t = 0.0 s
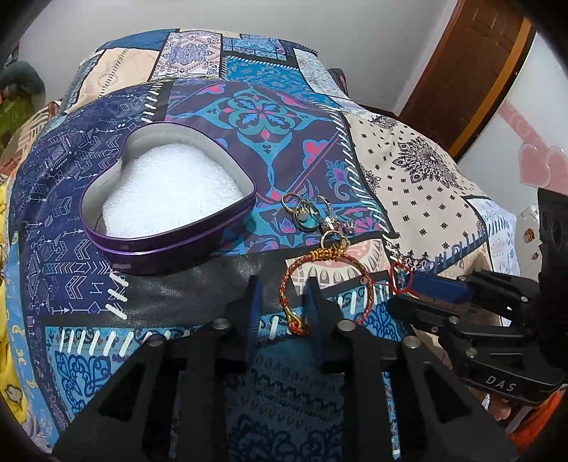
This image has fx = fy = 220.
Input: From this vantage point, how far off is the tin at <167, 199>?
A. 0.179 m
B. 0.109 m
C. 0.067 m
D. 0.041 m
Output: B
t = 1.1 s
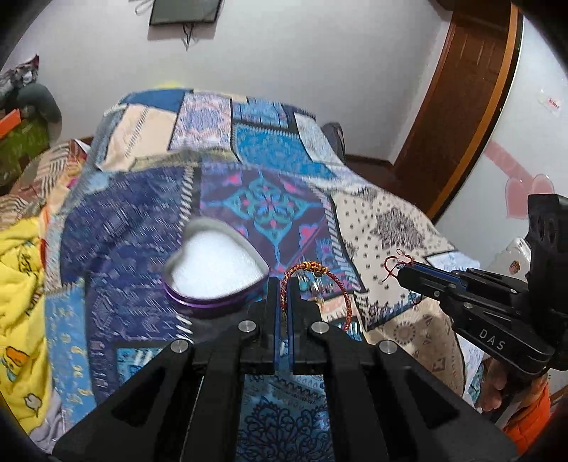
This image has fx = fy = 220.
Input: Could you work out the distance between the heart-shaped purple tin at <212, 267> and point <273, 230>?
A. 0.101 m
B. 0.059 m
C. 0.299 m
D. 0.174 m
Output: A
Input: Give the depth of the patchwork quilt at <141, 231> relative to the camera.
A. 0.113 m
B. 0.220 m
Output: B
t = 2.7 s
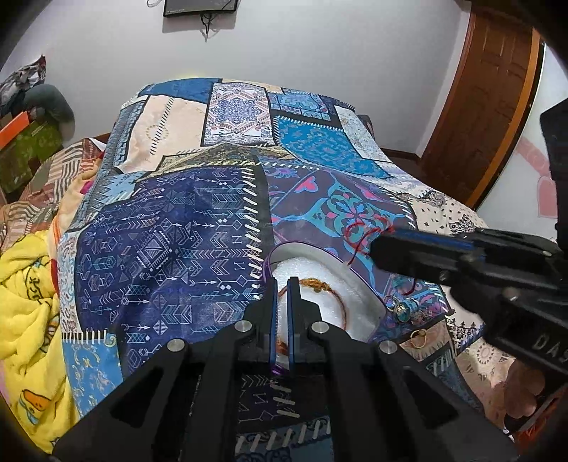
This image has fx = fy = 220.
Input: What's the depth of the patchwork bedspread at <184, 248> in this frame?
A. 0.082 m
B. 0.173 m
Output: B
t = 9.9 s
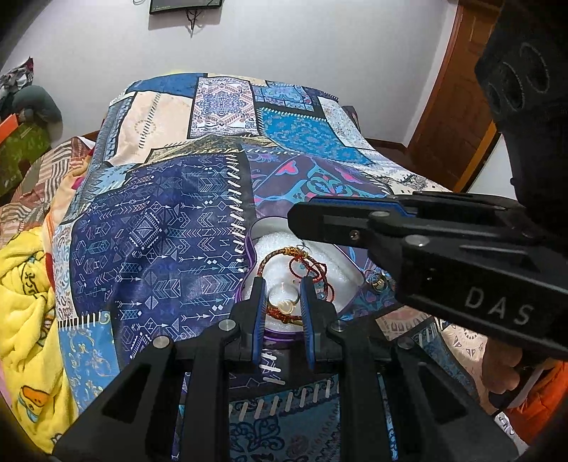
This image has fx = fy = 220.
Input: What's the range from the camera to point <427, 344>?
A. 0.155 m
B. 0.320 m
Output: A
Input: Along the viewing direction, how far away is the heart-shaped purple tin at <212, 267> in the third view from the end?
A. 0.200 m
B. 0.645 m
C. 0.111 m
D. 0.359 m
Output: A
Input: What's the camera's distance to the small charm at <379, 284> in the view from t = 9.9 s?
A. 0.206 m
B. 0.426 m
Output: A
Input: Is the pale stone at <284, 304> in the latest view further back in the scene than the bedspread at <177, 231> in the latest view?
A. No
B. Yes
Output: A
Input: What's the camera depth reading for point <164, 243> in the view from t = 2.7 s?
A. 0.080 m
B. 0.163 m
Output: B
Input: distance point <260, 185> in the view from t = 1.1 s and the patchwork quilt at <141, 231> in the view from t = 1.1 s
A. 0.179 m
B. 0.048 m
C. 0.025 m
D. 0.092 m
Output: A
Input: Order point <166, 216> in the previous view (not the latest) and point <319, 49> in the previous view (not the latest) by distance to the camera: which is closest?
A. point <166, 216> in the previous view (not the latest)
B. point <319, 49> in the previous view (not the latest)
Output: A
